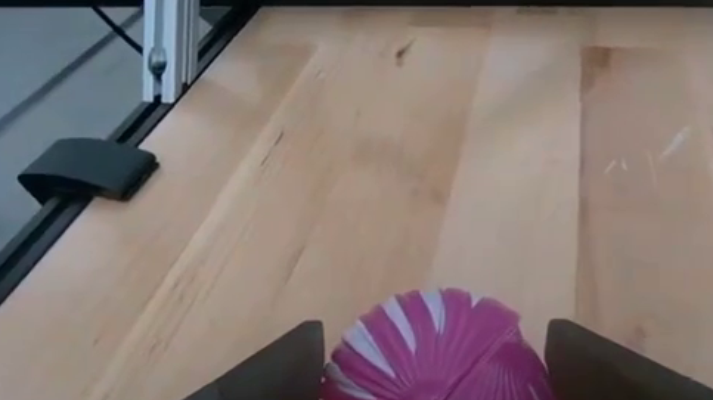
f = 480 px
**Compute the lateral displacement of the striped fruit @ (437, 383) from the center of the fingertips.**
Left by 0.3 cm

